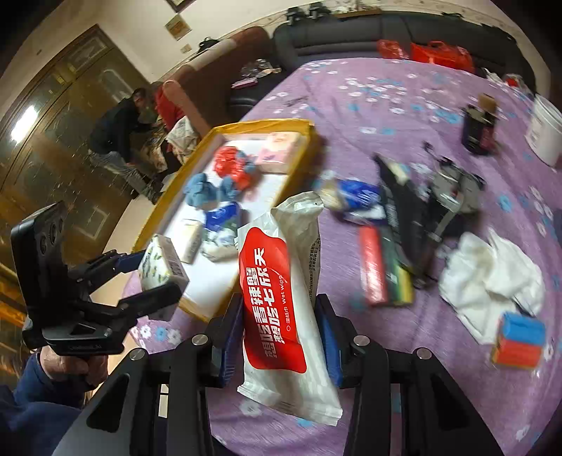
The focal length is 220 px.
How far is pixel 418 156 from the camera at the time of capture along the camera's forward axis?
0.775 feet

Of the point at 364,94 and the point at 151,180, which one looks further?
the point at 151,180

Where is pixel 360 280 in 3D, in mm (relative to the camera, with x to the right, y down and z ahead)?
(86, 40, 209)

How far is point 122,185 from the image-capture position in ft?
7.812

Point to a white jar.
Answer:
[546, 133]

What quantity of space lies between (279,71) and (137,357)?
173.6 centimetres

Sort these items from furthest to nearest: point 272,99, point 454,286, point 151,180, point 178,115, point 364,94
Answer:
point 151,180
point 178,115
point 272,99
point 364,94
point 454,286

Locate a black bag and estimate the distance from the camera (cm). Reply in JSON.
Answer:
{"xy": [403, 207], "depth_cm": 16.3}

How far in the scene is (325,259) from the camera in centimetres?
23.6

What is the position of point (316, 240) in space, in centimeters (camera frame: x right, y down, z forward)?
(2.1, 0.0, 11.4)

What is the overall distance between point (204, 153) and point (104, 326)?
38.2 centimetres

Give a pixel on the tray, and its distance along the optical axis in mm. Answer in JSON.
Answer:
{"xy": [266, 123], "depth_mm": 344}

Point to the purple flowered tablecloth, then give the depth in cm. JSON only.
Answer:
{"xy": [386, 91], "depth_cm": 33.0}

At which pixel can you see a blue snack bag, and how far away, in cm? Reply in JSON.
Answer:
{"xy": [351, 195], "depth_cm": 22.1}

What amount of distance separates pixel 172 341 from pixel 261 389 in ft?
0.694

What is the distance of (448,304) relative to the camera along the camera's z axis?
0.157m

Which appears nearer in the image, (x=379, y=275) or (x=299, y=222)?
(x=299, y=222)

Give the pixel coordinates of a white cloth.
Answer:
(492,270)

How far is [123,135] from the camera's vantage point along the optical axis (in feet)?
4.717

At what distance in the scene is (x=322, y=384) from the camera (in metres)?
0.079

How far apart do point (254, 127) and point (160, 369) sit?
0.398 metres

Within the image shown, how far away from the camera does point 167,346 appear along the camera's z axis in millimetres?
253

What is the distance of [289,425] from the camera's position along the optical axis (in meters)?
0.158
